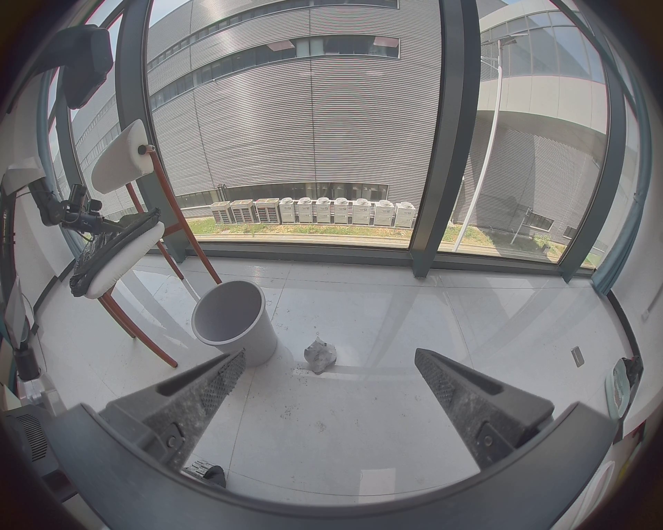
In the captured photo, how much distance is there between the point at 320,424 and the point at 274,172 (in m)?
0.997

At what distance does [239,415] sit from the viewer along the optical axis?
42.3 cm

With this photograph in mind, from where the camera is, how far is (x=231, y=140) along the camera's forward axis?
667 millimetres

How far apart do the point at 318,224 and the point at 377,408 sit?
2.731 feet

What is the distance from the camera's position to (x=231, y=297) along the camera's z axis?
0.560 m

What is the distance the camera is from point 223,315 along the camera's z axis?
0.560 m

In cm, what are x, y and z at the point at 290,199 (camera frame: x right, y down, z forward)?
(-19.3, -33.2, 84.9)

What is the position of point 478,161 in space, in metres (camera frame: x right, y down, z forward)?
(0.695, -0.492, 0.614)

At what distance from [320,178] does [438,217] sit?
536mm

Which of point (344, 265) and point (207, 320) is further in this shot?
point (344, 265)

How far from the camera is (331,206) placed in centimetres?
85.2

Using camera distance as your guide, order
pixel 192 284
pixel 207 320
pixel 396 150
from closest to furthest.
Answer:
pixel 207 320 < pixel 396 150 < pixel 192 284

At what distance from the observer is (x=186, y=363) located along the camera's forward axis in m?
0.529

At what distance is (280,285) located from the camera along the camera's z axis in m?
0.842

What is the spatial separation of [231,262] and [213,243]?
0.737ft

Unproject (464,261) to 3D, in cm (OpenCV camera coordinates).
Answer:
(78.3, -2.9, 88.9)

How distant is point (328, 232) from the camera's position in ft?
3.110

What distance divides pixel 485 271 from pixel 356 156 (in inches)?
39.52

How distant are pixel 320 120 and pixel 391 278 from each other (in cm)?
78.6

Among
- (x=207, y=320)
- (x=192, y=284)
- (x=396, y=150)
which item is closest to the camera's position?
(x=207, y=320)

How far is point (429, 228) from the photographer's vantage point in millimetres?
717

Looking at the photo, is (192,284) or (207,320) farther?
(192,284)

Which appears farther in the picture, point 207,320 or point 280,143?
point 280,143
